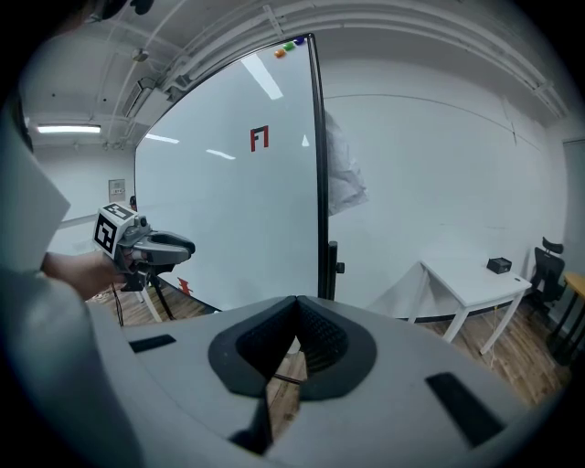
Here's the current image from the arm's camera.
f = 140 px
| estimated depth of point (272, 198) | 307 millimetres |
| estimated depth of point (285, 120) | 257 millimetres |
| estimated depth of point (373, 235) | 911 millimetres |
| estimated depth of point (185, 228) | 437 millimetres |
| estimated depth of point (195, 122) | 330 millimetres |
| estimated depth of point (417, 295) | 1011 millimetres |
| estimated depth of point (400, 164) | 719 millimetres |
